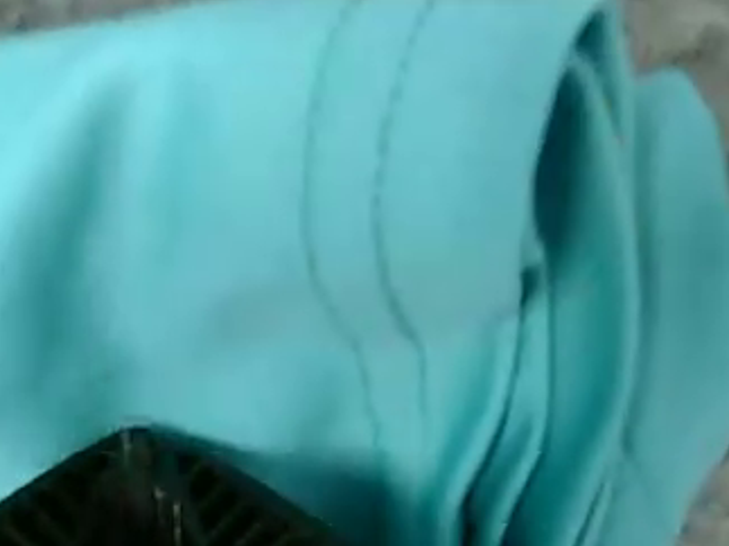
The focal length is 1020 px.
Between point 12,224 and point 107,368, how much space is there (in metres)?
0.021

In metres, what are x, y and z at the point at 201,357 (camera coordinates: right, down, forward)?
(-0.019, 0.010, 0.120)

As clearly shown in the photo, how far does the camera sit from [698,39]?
13.7 cm

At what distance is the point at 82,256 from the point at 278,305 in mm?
23

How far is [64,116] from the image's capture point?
0.363 feet

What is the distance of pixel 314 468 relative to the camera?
0.126m

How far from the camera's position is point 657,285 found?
5.10 inches

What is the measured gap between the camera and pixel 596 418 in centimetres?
12.5

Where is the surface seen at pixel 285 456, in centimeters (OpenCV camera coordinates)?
(-1.0, 2.3, 12.6)

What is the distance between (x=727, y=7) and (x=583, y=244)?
3.8 cm

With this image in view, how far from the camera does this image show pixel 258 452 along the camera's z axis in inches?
4.93

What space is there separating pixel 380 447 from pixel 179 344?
2.8 cm

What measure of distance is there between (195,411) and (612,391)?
4.9 centimetres

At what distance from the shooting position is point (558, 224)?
122 millimetres

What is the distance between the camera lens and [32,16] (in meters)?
0.121

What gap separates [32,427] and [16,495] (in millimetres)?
12

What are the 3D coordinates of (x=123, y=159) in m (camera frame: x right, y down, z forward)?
(-0.027, -0.013, 0.113)

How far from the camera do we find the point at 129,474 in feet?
0.373
